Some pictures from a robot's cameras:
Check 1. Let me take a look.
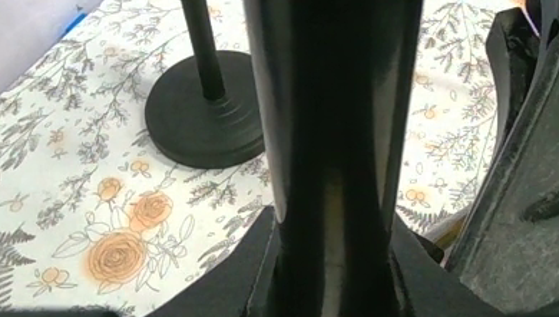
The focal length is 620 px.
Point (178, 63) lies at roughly 0.51 metres from the camera.
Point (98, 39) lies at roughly 0.56 metres from the camera.
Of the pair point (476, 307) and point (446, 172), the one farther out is point (446, 172).
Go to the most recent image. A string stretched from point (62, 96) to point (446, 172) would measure 0.32 metres.
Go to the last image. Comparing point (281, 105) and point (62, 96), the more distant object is point (62, 96).
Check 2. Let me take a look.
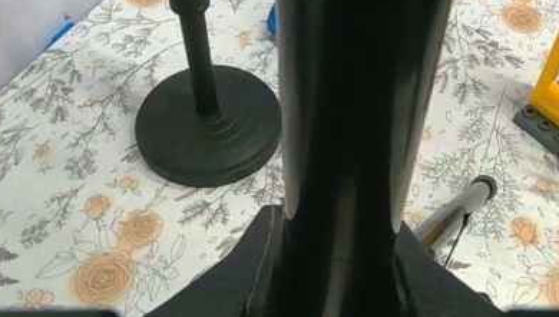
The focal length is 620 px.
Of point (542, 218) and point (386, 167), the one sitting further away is point (542, 218).
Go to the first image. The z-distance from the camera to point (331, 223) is 0.09 metres.
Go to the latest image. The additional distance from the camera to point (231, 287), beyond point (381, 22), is 0.03 metres.
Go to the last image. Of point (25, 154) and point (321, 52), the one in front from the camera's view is point (321, 52).
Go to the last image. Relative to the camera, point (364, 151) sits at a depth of 0.08 metres.
